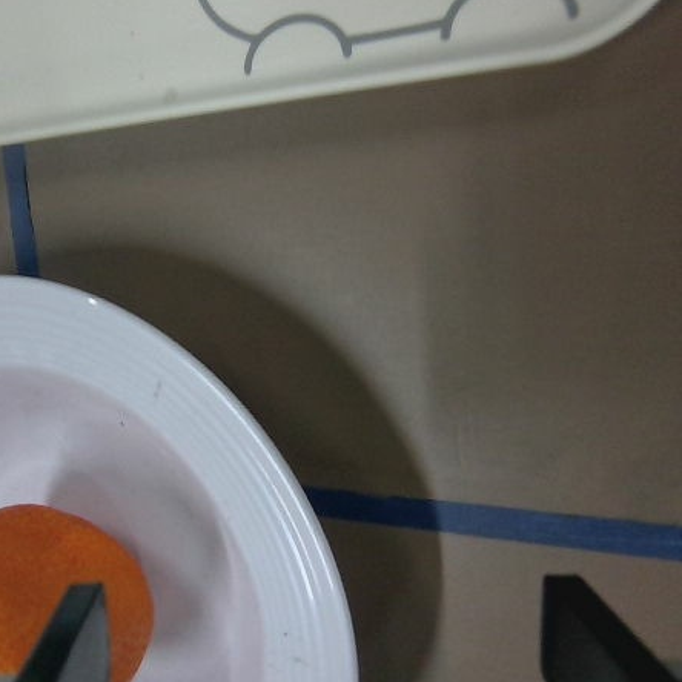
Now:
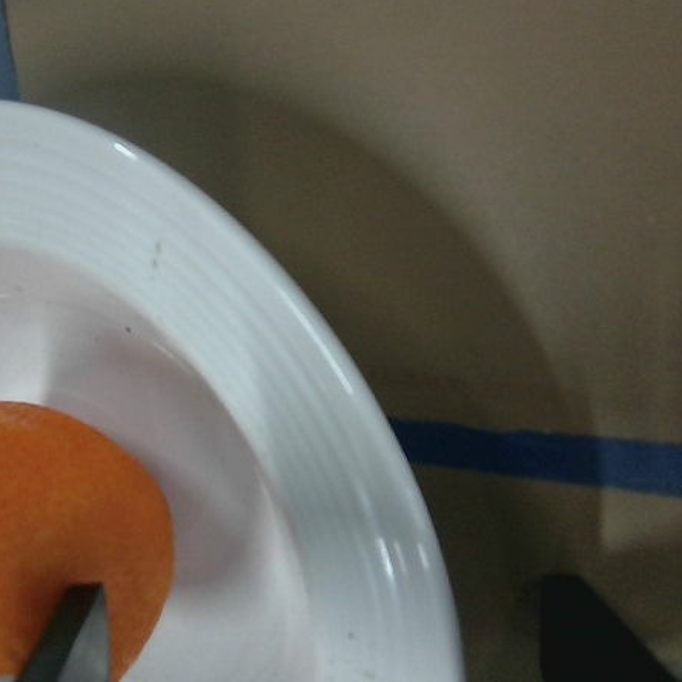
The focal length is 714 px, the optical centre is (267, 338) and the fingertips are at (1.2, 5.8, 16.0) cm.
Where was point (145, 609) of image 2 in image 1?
[133, 653]
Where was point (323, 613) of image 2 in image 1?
[267, 621]
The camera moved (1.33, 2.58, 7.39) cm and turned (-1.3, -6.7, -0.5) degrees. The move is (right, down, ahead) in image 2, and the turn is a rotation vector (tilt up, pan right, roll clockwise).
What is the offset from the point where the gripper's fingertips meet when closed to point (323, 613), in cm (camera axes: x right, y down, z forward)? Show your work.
In image 1: (267, 621)
Lens distortion: small
With the camera's turn undone = (267, 621) rotated by (1.3, 6.7, 0.5) degrees = (348, 605)
Shift in x = 348 − 323 = 25 px
Pixels from centre = 348 − 267 = 81 px
Depth = (focal length × move right − pixels from centre × move ahead) ÷ shift = (714 × 1.33 − 81 × 7.39) ÷ 25 = (949.62 − 598.59) ÷ 25 = 351.03 ÷ 25 = 14.0 cm
Right of the camera = (x − centre x) × depth ÷ focal length = (323 − 267) × 14.0 ÷ 714 = 1.1 cm
Down from the camera = (y − centre y) × depth ÷ focal length = (613 − 338) × 14.0 ÷ 714 = 5.4 cm
Offset = (right, down, depth) − fingertips = (1.1, 5.4, 14.0) − (1.2, 5.8, 16.0) = (-0.1, -0.4, -2.0) cm
Between the fingers? yes
